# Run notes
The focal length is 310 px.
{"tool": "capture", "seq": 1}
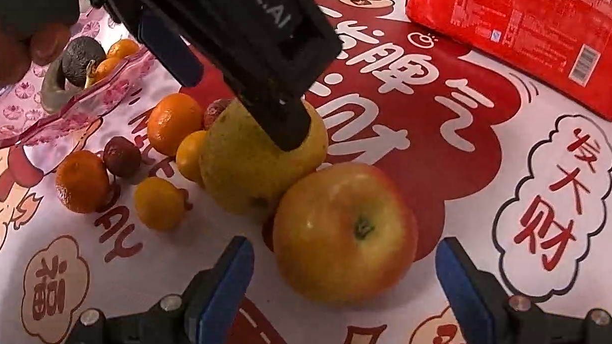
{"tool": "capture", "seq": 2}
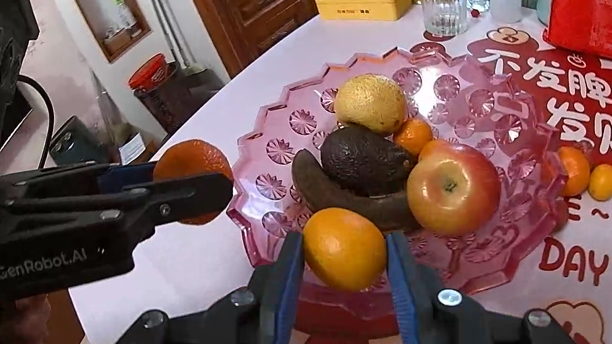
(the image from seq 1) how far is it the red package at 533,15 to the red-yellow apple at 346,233 roughly 28 centimetres
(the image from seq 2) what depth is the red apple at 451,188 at roughly 20 centimetres
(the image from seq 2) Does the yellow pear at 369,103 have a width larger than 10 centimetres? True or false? false
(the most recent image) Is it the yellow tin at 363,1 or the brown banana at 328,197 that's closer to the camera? the brown banana
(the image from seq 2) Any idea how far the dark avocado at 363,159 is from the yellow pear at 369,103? roughly 5 centimetres
